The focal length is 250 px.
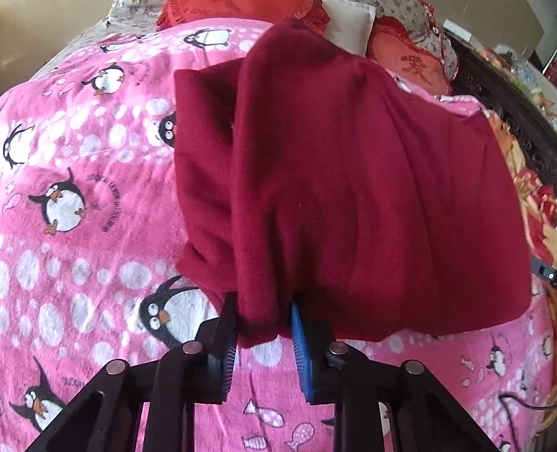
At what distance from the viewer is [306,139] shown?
0.14 m

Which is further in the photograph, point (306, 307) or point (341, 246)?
point (341, 246)

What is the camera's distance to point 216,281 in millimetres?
134

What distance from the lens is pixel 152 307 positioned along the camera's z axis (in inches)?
4.99

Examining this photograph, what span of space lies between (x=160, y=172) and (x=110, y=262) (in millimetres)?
74

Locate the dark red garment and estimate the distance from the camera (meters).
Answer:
(349, 202), 0.142 meters

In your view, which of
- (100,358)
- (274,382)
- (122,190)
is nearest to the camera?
(100,358)

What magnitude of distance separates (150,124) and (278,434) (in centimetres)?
23.6

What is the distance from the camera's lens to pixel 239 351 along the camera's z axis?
0.13m

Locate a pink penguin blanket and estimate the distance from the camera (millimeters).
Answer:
(61,260), 110 millimeters

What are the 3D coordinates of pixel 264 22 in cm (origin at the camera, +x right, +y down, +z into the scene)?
(-1.3, -27.3, 25.9)

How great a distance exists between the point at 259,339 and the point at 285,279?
3.3cm

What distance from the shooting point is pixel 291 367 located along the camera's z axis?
0.445ft

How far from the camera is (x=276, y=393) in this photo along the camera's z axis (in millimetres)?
125

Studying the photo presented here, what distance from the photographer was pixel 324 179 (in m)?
0.14

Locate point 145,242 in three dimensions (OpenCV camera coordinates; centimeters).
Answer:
(-8.1, 1.0, 14.1)

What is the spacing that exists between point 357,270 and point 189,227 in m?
0.10

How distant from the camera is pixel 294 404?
4.85 inches

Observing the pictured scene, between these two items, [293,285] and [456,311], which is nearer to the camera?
[293,285]
